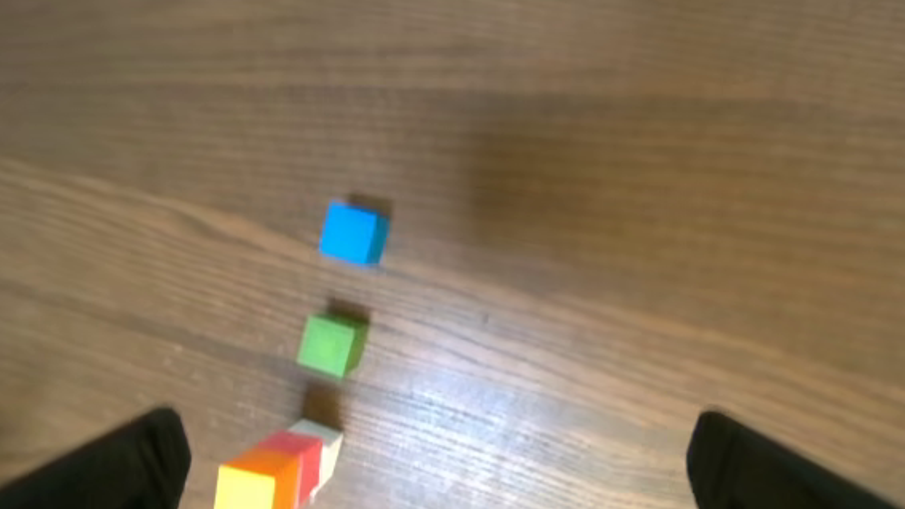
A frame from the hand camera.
From what you can see, is the blue cube located at (x=353, y=233) too wide to fit between fingers opened to 1.6 centimetres? -> yep
When the orange cube located at (x=248, y=497) is moved to the blue cube located at (x=353, y=233), is the motion up or down in the image? -> up
Should the orange cube located at (x=248, y=497) be slid right or left to be centred horizontally, assuming the camera doesn't move? -> right
